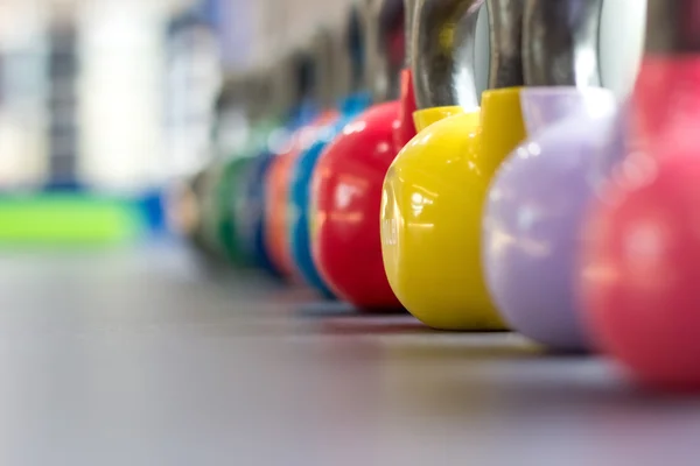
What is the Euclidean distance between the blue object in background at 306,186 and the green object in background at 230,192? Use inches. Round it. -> ~31 inches.
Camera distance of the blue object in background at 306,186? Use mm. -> ~1942 millimeters.
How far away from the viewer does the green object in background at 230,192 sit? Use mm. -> ~2711 millimeters.
